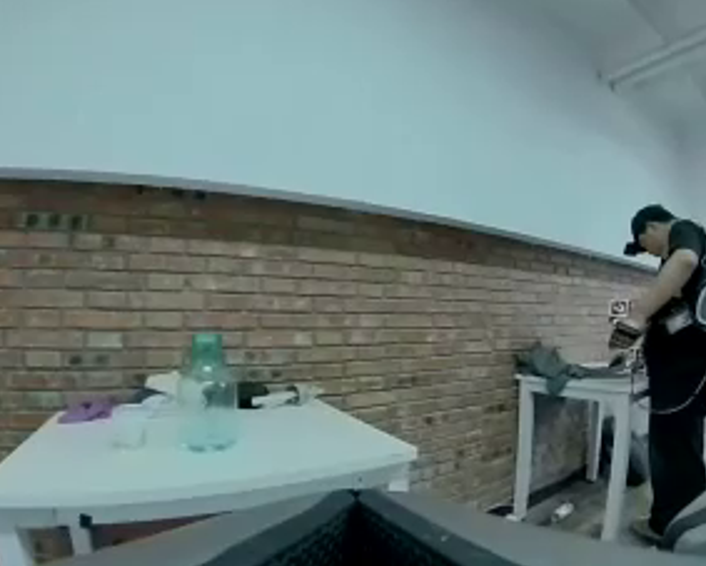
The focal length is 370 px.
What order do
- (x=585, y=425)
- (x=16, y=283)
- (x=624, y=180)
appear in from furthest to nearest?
1. (x=624, y=180)
2. (x=585, y=425)
3. (x=16, y=283)

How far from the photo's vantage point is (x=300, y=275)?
1315 mm

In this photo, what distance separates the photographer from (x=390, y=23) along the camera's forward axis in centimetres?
142.2

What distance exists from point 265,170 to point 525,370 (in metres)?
1.502

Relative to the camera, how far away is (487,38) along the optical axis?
1714 millimetres

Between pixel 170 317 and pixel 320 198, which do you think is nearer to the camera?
pixel 170 317

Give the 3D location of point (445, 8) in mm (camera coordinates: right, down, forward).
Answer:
(447, -1334, 1594)

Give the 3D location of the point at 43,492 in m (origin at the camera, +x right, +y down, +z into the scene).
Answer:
(-0.503, 0.334, 0.451)

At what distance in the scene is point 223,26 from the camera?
3.608 feet

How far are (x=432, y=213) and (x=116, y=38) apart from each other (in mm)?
1239

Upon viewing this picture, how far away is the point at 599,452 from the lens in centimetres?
206.8

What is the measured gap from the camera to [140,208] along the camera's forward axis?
3.572 feet

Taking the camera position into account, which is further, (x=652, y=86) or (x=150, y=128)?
(x=652, y=86)

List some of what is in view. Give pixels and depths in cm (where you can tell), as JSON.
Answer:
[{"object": "small pale cup", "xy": [130, 422], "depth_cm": 66.5}, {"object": "pale green see-through container", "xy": [208, 397]}, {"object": "white square table", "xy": [305, 447], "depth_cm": 77.2}]

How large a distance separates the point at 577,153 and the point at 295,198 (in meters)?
1.778

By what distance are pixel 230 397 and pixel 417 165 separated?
42.84 inches

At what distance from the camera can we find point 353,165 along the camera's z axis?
4.202 feet

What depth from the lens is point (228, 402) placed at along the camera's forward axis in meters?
0.740
